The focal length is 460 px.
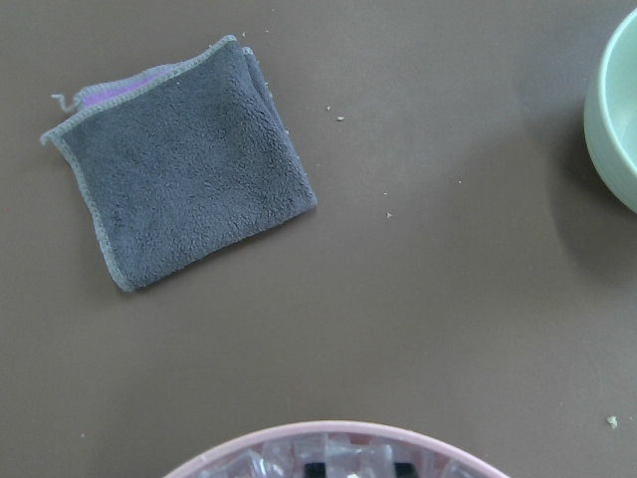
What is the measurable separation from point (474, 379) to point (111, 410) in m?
0.199

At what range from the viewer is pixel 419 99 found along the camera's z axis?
0.287 metres

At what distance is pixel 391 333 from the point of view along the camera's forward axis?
0.837 feet

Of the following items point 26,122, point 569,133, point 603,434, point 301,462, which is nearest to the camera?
point 301,462

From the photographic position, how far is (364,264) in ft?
0.869

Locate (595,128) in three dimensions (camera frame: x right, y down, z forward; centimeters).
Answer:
(13.4, -5.3, 22.4)

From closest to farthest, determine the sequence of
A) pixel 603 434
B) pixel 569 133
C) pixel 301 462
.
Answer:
pixel 301 462 < pixel 603 434 < pixel 569 133

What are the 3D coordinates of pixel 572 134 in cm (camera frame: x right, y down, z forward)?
(15.1, -6.1, 27.4)

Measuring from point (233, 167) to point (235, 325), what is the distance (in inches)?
3.61

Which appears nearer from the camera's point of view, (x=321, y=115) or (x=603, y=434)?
(x=603, y=434)

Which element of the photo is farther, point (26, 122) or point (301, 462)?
point (26, 122)

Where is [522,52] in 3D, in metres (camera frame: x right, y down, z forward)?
(0.127, -0.117, 0.290)

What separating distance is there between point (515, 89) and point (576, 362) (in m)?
0.164

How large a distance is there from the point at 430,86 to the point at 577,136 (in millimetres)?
92

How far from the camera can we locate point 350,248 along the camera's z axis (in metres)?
0.267

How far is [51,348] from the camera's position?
0.264m

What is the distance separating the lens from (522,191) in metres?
0.269

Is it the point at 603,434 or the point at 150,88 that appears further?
the point at 150,88

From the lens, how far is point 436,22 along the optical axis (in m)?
0.299

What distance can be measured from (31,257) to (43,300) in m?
0.028

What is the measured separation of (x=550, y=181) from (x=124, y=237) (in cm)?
24.8

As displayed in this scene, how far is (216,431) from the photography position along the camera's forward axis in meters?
0.249

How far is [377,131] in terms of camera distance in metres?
0.283
